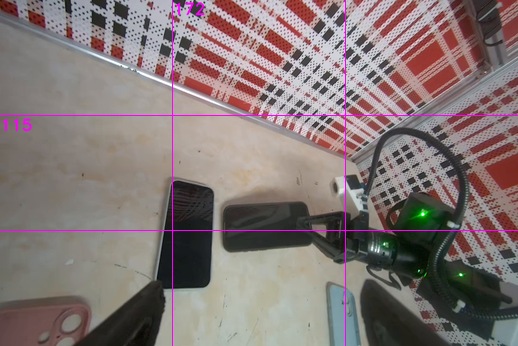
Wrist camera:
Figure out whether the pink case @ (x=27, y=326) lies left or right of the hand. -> left
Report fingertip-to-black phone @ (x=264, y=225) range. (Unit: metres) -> 0.29
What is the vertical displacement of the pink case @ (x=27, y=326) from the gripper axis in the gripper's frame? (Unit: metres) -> 0.11 down
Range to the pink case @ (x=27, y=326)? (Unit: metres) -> 0.18
